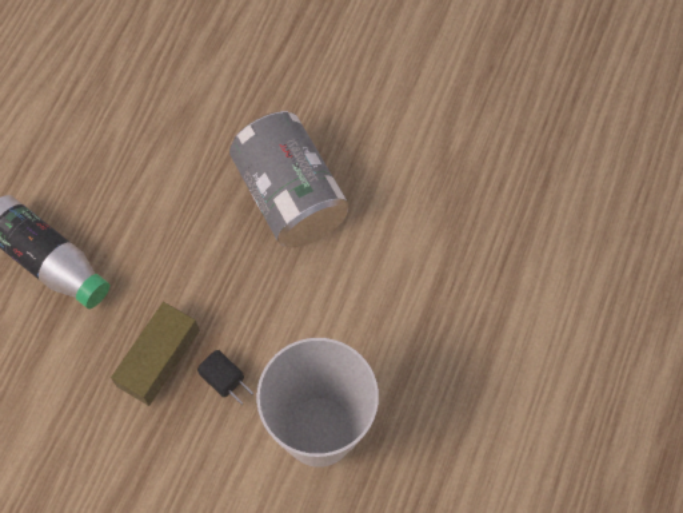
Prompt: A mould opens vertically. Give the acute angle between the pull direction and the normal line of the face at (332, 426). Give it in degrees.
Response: 0

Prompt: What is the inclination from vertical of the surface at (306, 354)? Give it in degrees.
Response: 7

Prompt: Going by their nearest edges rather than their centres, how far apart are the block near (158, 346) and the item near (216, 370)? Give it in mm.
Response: 23

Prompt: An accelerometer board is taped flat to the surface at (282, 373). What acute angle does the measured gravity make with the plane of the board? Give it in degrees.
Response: 7

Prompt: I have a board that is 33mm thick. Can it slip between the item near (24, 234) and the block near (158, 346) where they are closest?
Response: Yes.

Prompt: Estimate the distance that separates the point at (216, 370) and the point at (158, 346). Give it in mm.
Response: 56

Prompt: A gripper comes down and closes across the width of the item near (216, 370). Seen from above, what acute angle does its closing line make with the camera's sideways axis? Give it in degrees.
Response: 48

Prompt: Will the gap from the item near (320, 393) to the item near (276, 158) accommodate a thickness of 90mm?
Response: Yes.

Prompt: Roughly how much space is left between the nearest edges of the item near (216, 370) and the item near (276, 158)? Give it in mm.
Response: 112

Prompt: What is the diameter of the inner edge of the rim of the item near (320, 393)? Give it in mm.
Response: 90

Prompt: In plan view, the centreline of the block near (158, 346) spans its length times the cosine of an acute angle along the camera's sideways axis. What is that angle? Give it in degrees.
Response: 60

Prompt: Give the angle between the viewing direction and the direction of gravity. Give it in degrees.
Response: 22

